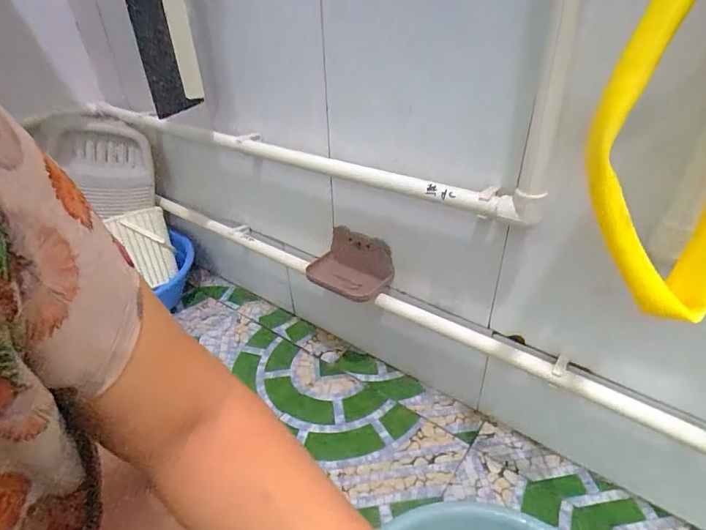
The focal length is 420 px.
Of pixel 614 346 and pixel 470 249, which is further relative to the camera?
pixel 470 249

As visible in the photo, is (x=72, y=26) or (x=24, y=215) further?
(x=72, y=26)

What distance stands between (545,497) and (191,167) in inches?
34.21

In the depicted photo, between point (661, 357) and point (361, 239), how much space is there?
0.437 meters

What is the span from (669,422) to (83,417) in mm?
592

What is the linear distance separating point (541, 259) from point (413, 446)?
371mm

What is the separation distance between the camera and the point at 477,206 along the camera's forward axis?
501mm

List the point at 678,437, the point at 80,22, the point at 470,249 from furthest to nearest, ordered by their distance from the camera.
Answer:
1. the point at 80,22
2. the point at 470,249
3. the point at 678,437

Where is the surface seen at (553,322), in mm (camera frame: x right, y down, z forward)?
(280, 80, 593)

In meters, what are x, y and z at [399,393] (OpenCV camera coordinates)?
(0.085, 0.236, 0.781)

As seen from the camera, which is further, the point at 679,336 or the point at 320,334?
the point at 320,334

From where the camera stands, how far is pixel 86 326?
0.675 ft

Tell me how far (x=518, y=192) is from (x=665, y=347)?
0.273 metres

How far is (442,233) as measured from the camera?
639mm

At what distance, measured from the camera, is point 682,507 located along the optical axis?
0.590 meters

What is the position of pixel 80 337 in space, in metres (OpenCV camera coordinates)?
(-0.132, 0.035, 0.205)

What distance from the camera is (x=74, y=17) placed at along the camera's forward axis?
87.6 centimetres

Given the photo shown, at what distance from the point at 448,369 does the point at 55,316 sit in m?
0.686

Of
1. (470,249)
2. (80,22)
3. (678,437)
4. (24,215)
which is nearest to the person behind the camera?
(24,215)

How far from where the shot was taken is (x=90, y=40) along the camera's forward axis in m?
0.888

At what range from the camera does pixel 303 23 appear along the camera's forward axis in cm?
56.3

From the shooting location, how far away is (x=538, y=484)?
64.6cm

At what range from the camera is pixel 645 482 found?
614mm
